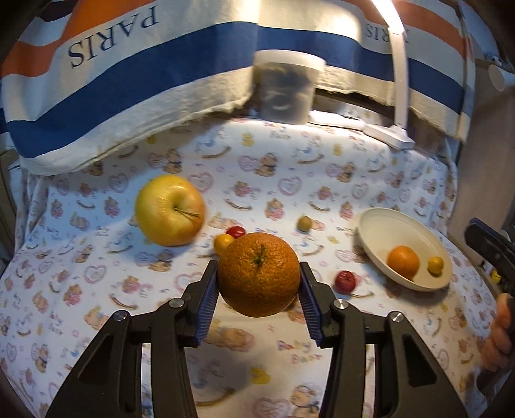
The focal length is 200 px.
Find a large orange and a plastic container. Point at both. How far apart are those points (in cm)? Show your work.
Large orange: pixel (258, 276), depth ~ 9.3 cm
Plastic container: pixel (288, 74), depth ~ 21.4 cm
Gap across the image ~ 22.1 cm
Depth gap = 21.4 - 9.3 = 12.1 cm
Total distance = sqrt(gap across the image**2 + depth gap**2) = sqrt(22.1**2 + 12.1**2) = 25.2 cm
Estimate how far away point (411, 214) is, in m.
0.34
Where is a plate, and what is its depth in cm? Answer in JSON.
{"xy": [383, 228], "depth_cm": 30.1}
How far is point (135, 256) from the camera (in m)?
0.22
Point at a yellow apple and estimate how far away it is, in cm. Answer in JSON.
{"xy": [170, 206], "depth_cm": 20.8}
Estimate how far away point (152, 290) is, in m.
0.18
